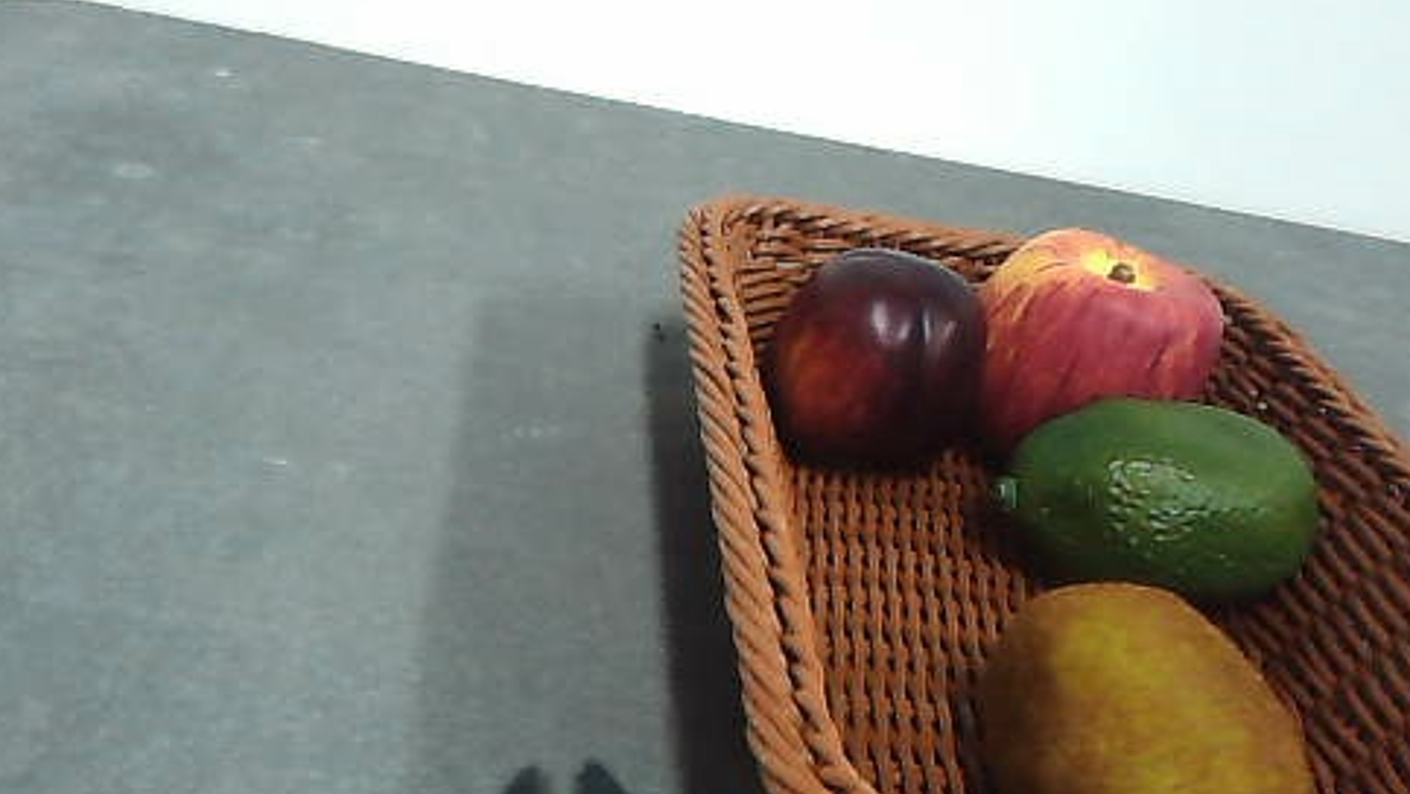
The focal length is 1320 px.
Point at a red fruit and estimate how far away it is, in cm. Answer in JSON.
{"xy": [877, 345], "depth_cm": 37.2}
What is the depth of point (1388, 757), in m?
0.313
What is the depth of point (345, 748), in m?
0.285
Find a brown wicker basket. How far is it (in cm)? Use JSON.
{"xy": [871, 585], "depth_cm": 35.6}
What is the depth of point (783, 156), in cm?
68.6
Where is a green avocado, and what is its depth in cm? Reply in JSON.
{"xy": [1180, 497], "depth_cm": 33.8}
